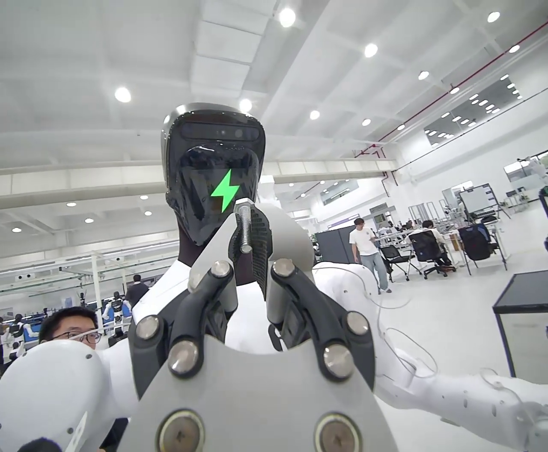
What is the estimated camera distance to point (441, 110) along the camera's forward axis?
548.3 centimetres

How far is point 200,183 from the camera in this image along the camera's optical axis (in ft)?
1.005

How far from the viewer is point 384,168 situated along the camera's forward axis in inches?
269.58

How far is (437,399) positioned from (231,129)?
1.987 feet

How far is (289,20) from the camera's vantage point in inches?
115.39

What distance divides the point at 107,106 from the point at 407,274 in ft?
19.450

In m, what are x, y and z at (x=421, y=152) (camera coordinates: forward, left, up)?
(6.296, -5.231, 2.161)

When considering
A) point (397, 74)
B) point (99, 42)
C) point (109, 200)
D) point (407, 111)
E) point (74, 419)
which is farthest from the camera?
point (407, 111)

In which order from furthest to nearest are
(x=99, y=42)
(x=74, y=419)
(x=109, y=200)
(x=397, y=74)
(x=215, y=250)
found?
(x=109, y=200) → (x=397, y=74) → (x=99, y=42) → (x=74, y=419) → (x=215, y=250)

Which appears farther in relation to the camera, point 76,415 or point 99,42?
point 99,42

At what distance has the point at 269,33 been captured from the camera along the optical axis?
3.076m

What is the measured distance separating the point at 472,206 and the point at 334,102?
3609 mm

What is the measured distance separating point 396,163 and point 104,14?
8.244 meters

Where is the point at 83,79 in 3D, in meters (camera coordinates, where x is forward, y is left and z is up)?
(2.933, 2.677, 2.114)

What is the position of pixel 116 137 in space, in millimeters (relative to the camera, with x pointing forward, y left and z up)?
(3983, 2856, 1606)

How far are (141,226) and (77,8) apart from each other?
16.052 feet

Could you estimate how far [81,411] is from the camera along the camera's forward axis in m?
0.200

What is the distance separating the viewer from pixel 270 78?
3900 millimetres

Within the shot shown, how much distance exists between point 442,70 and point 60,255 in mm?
10509

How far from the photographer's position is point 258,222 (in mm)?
118

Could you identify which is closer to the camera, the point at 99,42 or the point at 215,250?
the point at 215,250

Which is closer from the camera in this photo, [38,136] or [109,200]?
[38,136]

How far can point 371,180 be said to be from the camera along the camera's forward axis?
6.926 metres
